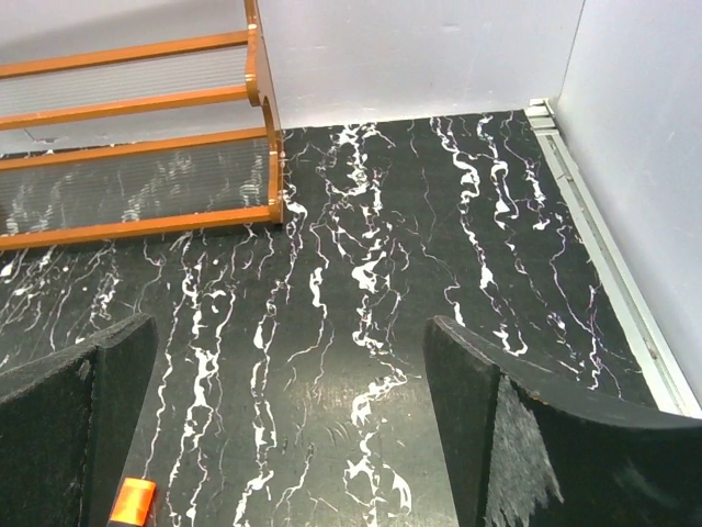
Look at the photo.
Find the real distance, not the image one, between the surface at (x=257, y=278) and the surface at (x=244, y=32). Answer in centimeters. 29.9 cm
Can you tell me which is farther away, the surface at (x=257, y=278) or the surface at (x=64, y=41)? the surface at (x=64, y=41)
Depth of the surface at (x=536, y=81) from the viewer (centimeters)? 68.8 cm
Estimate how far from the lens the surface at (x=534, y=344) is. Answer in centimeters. 45.1 cm
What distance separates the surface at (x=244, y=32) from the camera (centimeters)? 56.4 cm
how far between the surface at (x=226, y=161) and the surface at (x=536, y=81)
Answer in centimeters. 45.0 cm
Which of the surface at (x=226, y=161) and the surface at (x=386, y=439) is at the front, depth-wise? the surface at (x=386, y=439)
